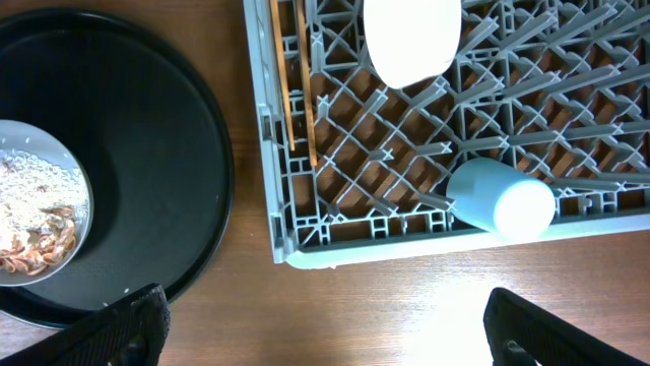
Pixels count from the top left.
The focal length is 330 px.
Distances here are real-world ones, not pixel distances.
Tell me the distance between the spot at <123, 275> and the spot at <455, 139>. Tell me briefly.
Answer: About 0.423 m, straight-line.
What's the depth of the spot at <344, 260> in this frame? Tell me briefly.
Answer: 0.375 m or so.
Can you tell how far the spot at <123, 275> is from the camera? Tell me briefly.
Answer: 0.395 m, roughly.
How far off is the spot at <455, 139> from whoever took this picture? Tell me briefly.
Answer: The spot at <455, 139> sits about 0.374 m away.
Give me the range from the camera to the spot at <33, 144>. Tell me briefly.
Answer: Estimated at 0.370 m.
